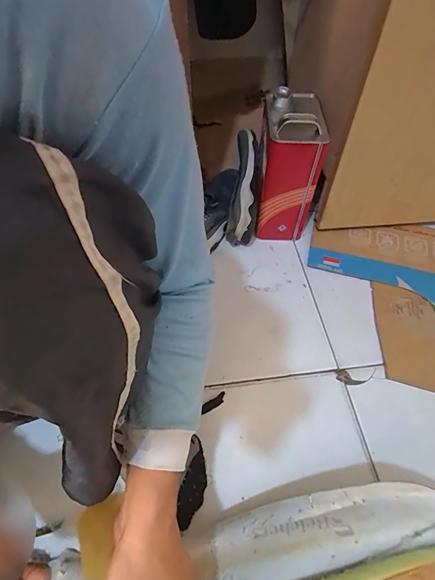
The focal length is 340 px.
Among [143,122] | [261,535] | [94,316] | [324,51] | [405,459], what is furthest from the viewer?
[324,51]

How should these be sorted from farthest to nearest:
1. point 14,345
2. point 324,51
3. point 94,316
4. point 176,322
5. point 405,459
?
point 324,51, point 405,459, point 176,322, point 94,316, point 14,345

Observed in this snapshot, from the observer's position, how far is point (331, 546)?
1.131 ft

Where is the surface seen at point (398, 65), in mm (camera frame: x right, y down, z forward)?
(338, -418, 628)

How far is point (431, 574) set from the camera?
313mm

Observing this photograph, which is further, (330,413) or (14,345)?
(330,413)

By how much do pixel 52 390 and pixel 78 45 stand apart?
15.3 centimetres

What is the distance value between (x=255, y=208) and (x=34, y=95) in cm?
55.7

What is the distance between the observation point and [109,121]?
177 millimetres

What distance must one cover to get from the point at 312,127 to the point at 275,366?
16.24 inches

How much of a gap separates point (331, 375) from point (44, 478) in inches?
18.64

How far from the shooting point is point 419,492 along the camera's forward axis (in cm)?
36.3

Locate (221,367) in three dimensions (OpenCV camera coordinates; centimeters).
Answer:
(0.7, 13.3, 57.9)

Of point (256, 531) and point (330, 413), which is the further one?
point (330, 413)

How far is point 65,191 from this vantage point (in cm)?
13.7

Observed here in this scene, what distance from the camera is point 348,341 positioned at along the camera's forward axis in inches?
23.77

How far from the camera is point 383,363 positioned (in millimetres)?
585

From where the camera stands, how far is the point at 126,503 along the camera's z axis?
28.8 cm

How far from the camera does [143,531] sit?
269 millimetres

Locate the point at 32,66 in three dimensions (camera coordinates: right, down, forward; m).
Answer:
(-0.083, -0.099, 0.150)

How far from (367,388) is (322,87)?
571mm

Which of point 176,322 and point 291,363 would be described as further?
point 291,363

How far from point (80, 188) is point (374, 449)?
0.552 m
